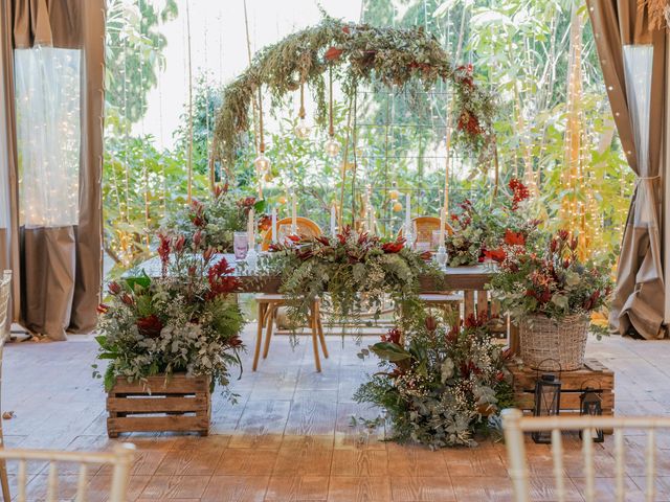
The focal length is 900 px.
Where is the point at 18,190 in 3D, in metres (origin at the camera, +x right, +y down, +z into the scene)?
(-2.09, -0.40, 5.93)

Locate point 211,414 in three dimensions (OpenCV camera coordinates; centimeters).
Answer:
(-60, 80, 438)

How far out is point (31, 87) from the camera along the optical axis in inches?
232

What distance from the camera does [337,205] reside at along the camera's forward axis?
645cm

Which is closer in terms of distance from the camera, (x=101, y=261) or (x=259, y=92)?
(x=259, y=92)

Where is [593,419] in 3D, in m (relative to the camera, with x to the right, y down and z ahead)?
(0.46, 0.30, 1.61)

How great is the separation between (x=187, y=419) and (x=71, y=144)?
270 centimetres

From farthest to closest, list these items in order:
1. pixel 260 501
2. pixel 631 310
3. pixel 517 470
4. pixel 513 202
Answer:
pixel 631 310 → pixel 513 202 → pixel 260 501 → pixel 517 470

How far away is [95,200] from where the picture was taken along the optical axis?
6043 mm

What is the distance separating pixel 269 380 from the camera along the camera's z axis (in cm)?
501

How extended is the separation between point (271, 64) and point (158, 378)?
73.5 inches

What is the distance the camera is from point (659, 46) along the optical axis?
19.0ft

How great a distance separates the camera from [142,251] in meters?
6.65

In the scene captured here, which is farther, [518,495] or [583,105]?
[583,105]

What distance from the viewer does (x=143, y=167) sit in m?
6.65

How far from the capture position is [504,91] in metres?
6.54

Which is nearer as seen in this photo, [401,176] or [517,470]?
[517,470]

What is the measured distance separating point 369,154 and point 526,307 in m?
2.87

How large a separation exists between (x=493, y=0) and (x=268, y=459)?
13.2 ft

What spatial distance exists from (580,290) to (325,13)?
85.8 inches

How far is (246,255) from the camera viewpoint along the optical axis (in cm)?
450

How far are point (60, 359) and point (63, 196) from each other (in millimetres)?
1187

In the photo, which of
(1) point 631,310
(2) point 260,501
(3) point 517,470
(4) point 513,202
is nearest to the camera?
(3) point 517,470
